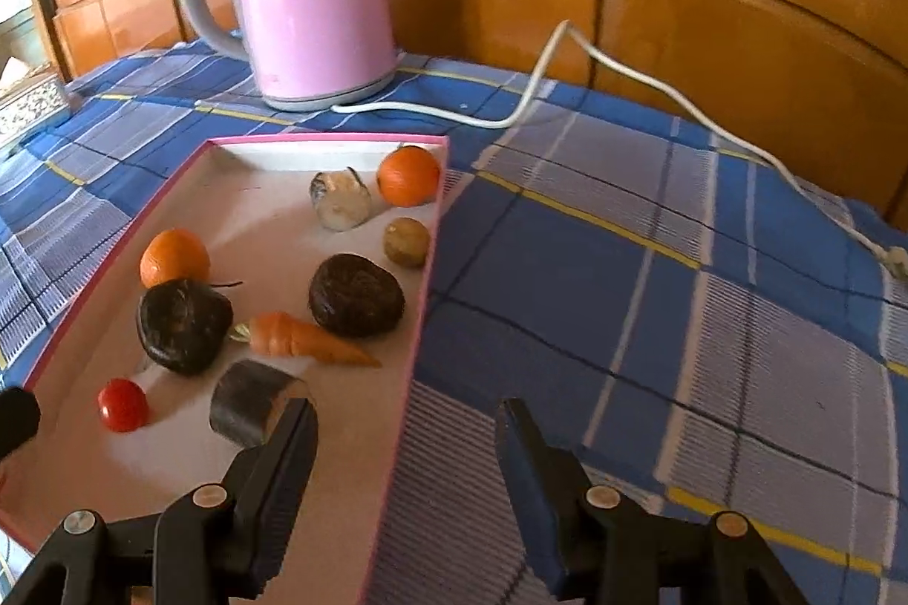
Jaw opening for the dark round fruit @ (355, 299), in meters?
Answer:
0.045 meters
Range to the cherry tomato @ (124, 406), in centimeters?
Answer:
17.0 centimeters
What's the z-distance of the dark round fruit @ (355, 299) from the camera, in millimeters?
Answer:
204 millimeters
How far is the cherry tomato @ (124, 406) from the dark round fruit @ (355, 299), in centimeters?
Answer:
11.7 centimeters
